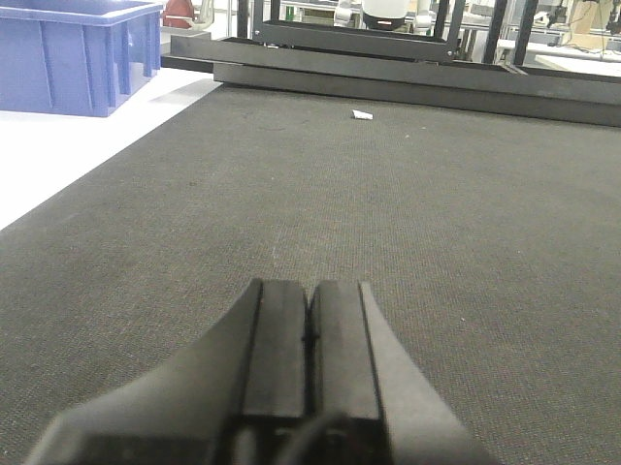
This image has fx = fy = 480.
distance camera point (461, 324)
approximately 13.0 in

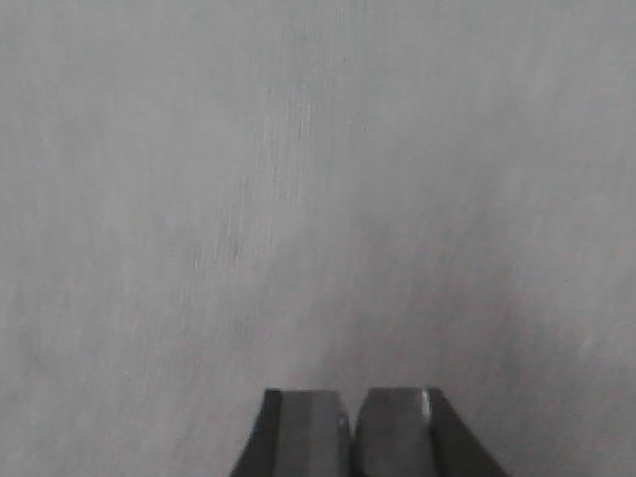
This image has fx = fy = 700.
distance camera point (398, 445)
approximately 3.8 in

